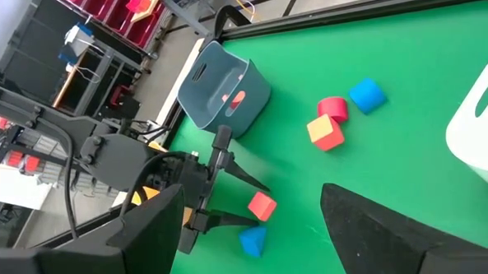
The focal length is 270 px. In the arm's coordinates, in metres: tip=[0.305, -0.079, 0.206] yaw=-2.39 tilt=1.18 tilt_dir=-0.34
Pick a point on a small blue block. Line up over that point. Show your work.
Small blue block: pixel (366, 94)
Where the gripper would land: (423, 263)
Gap right in the image ≈ 0.014 m, ignoring height (the point only appears left of the landing spot because of the viewpoint)
Gap up in the image ≈ 0.181 m
Image right, in the arm's axes = (cos(yaw), sin(yaw)) = (cos(-2.39), sin(-2.39)) = (-0.731, -0.683)
Image up, in the arm's axes = (-sin(yaw), cos(yaw)) = (0.683, -0.731)
Move = gap right × image right + gap up × image up = 0.014 × (-0.731, -0.683) + 0.181 × (0.683, -0.731) = (0.113, -0.142) m
Goal = tip + move = (0.305, -0.079) + (0.113, -0.142) = (0.418, -0.221) m
Distance to move = √(0.113² + (-0.142)²) = 0.181 m
Already lined up (within 0.02 m)? 0.181 ≥ 0.02, so no
